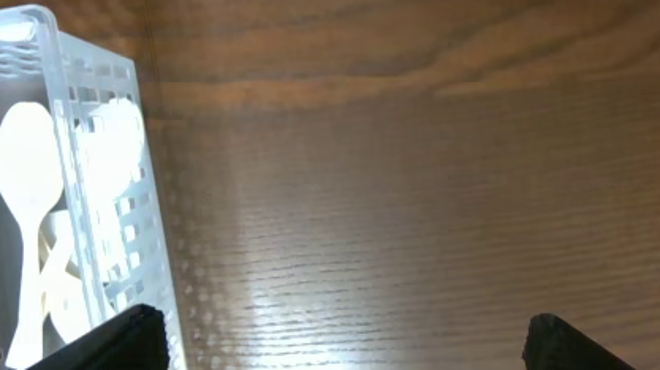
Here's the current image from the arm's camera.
The actual distance between the spot at <203, 209> and the spot at <401, 252> is close to 11.3 cm.
The Euclidean distance from the spot at <72, 326> to the spot at <523, 185> measures 26.1 cm.
The spot at <292, 179> is at a depth of 28.6 cm.
The spot at <480, 95> has a depth from the camera of 27.1 cm.
Seen from the camera, the spot at <72, 326> lies at a depth of 29.3 cm.
The distance between the lens and the spot at <426, 321> is 29.0 cm.
The estimated depth of the spot at <203, 209> from the camera is 29.3 cm.
The straight-line distance between the spot at <292, 179> and the spot at <426, 321> is 11.0 cm.
